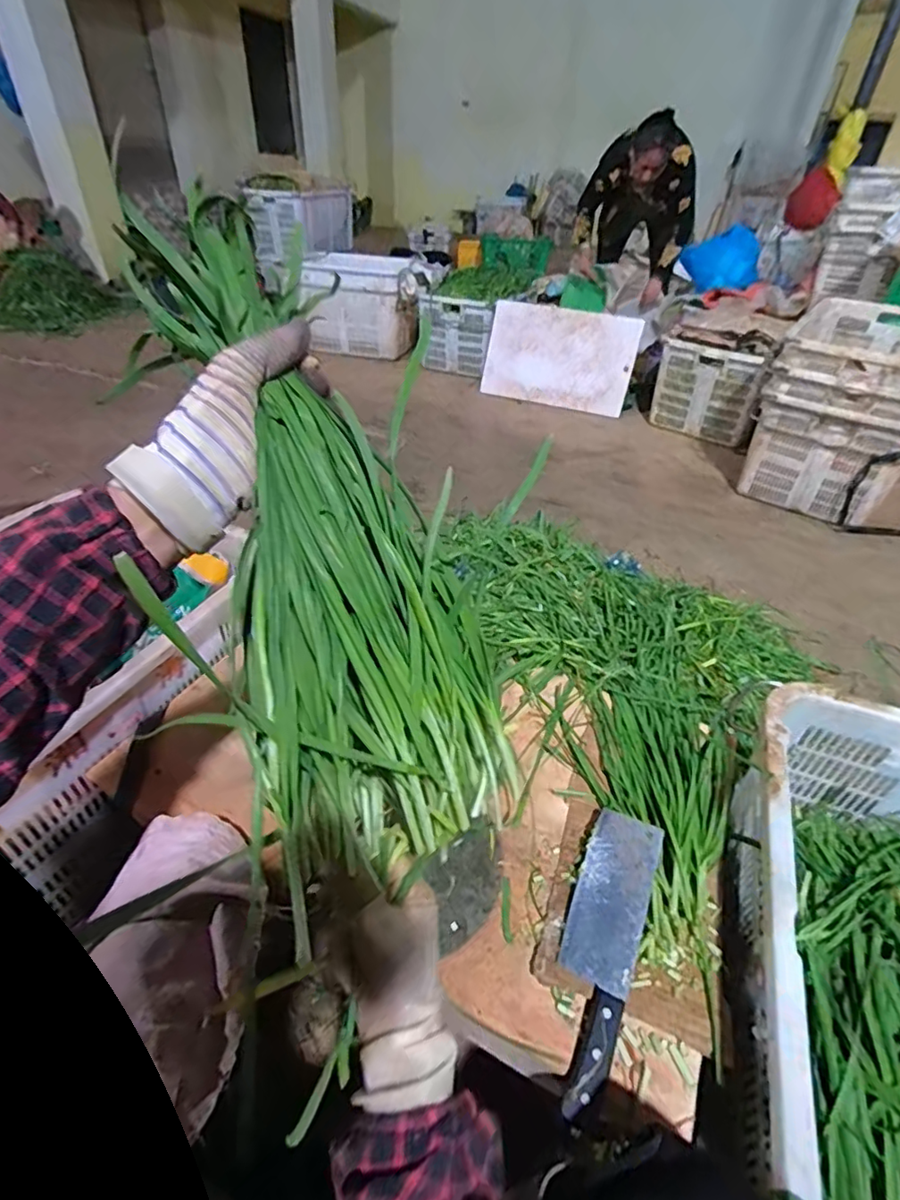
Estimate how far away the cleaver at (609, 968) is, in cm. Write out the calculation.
Opposite edges: (634, 818), (563, 1118)
Real size ~ 30.5 cm
Size in the image = sqrt((634 - 563)**2 + (1118 - 818)**2) = 308 px
Focal length ~ 540 px
Distance from the camera = focal length * real size / size in the image = 540 * 30.5 / 308 = 53.5 cm
